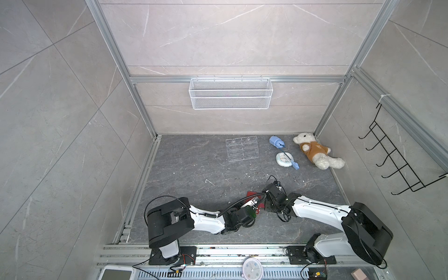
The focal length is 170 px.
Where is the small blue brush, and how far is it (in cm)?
(295, 164), 100.8 cm
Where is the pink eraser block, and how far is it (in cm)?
(357, 274), 68.9 cm
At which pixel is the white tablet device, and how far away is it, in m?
(112, 272), 0.674 m
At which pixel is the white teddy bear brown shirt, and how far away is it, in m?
(319, 154), 1.009 m
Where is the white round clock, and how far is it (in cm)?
(252, 268), 70.2 cm
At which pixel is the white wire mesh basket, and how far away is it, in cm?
(204, 96), 95.6 cm
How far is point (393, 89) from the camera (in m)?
0.71
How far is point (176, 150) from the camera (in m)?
1.14
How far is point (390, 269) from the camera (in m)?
0.72
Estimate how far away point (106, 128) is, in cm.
78.7
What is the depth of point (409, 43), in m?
0.64
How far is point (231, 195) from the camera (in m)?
0.94
